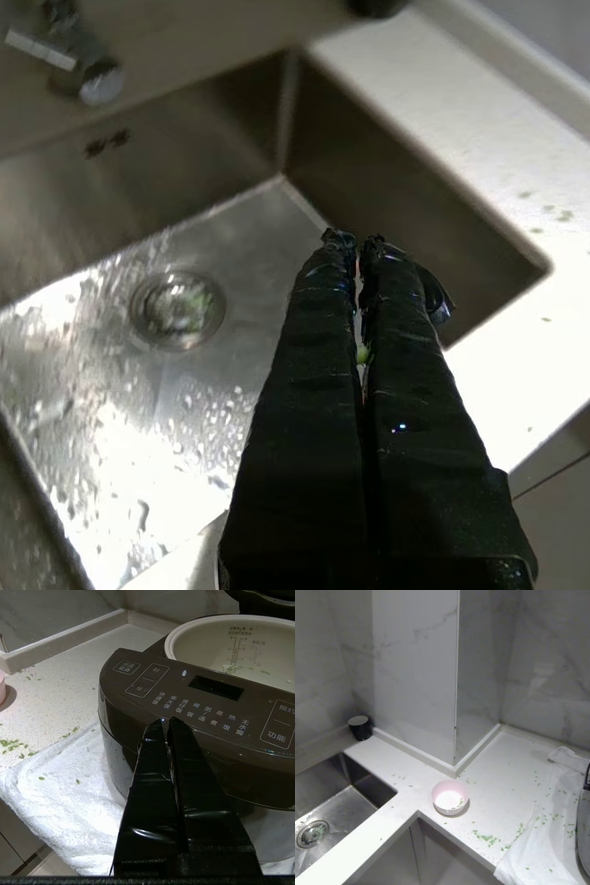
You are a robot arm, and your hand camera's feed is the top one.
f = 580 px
Quick one: depth of the faucet @ <65, 51>, in inches? Digits only.

20.4

At what distance from the camera does the sink @ <17, 244> appear, in inches? Digits only.

25.1

Find the depth of the point at <11, 548>. I need it in inches. Digits only.

17.9

camera to the point at <65, 375> distance pls
I need it in inches. Digits only.

26.3

Estimate the distance that separates the point at <79, 220> and the sink @ <17, 244>. I need it in inches. Digits only.

2.8

Quick one: depth of the point at <86, 331>, in inches? Digits only.

27.5

If you measured straight from the point at <65, 375> to the faucet @ <65, 51> with a ruler, what would you get, in inches? Digits only.

13.6

